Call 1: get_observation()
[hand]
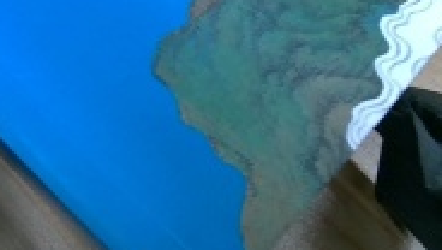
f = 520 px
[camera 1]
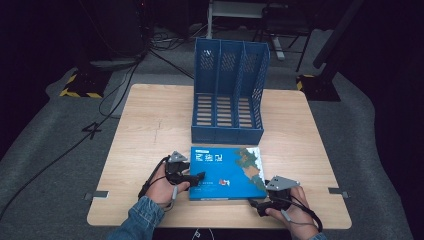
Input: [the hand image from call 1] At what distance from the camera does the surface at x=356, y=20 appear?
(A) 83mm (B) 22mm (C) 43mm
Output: A
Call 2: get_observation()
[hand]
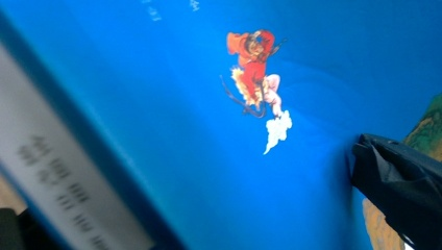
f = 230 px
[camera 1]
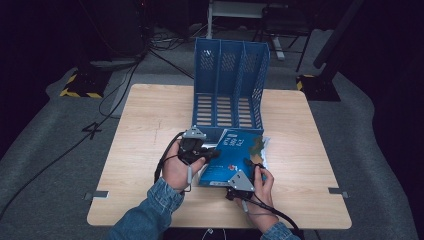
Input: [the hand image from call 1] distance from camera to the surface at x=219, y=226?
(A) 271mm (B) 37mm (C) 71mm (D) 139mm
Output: C
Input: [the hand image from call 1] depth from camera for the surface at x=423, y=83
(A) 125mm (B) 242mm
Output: A
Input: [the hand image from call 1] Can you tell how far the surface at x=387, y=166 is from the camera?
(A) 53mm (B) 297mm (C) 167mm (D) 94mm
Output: D
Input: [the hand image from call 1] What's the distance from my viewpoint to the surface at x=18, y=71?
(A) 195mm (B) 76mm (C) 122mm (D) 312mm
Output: B
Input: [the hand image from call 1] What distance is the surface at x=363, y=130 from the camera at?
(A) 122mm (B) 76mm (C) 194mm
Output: B
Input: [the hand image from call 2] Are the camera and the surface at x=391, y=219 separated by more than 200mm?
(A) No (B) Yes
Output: A
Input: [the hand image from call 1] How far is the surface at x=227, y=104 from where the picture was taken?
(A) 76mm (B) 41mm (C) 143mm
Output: A
